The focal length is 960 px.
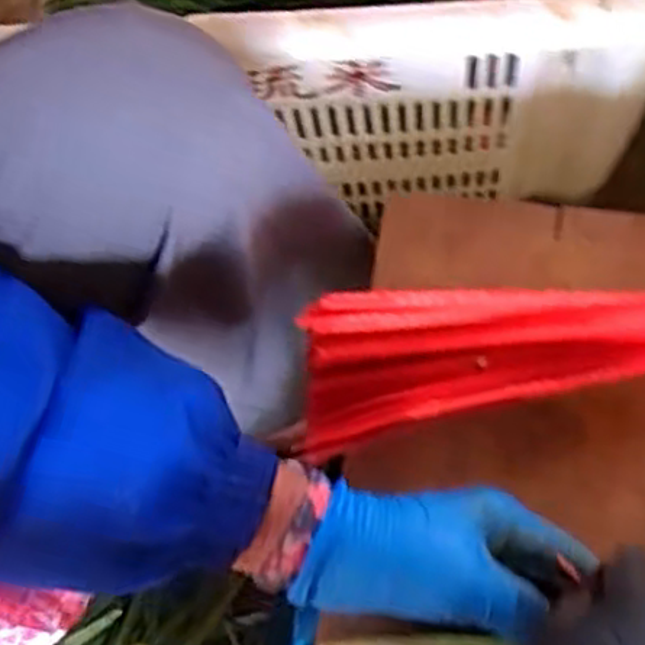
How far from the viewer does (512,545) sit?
1.337 feet

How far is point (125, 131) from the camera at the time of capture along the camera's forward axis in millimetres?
403

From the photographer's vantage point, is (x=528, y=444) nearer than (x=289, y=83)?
Yes

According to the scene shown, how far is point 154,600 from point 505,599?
321 millimetres

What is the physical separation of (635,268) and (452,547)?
0.685 ft

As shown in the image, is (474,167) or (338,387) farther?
(474,167)

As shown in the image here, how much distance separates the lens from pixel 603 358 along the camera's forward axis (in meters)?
0.460

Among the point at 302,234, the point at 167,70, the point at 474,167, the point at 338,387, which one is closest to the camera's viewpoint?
the point at 167,70

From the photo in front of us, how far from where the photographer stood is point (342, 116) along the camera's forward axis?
0.620 meters

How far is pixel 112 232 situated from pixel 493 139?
0.323 meters

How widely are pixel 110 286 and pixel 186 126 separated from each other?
0.263 ft

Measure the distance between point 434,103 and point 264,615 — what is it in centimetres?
34.6

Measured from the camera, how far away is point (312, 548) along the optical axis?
0.398 meters

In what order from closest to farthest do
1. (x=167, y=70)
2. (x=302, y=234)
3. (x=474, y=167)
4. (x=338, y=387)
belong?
(x=167, y=70) < (x=338, y=387) < (x=302, y=234) < (x=474, y=167)

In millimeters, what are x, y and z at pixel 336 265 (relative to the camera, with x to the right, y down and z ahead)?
(10, -34, 578)

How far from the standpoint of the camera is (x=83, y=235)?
0.415m

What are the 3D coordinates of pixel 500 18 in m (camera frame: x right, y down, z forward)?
(0.096, -0.164, 0.505)

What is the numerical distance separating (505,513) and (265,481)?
0.106 metres

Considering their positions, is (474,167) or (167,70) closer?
(167,70)

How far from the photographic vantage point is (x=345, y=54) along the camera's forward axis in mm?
513

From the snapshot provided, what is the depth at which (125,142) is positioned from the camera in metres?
0.404

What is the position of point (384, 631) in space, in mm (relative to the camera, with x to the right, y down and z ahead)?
(29, 140, 440)

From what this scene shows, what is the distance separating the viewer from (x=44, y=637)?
571mm
